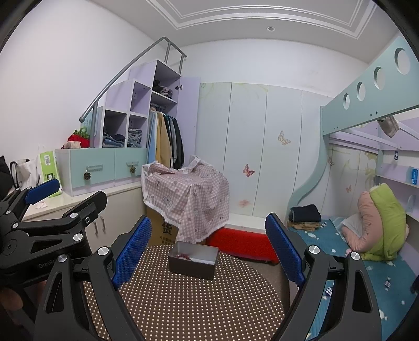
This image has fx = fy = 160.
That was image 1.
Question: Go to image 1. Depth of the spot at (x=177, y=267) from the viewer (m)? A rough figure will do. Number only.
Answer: 0.4

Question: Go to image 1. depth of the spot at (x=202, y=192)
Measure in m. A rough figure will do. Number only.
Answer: 1.2

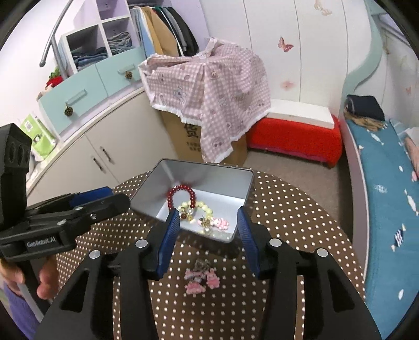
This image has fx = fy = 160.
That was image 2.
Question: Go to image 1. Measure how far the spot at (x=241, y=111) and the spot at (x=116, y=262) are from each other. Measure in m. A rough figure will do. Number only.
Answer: 1.8

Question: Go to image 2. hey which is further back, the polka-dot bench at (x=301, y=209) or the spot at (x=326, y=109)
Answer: spot at (x=326, y=109)

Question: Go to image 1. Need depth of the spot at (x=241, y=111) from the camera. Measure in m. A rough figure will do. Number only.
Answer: 1.7

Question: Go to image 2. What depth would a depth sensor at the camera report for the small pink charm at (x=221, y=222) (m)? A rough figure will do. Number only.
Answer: 0.2

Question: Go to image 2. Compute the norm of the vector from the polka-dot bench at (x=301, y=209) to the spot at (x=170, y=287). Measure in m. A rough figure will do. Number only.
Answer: 0.2

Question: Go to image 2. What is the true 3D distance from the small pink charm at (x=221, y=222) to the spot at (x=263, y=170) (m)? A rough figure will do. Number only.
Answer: 1.1

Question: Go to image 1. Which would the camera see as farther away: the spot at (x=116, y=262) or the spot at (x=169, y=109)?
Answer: spot at (x=169, y=109)

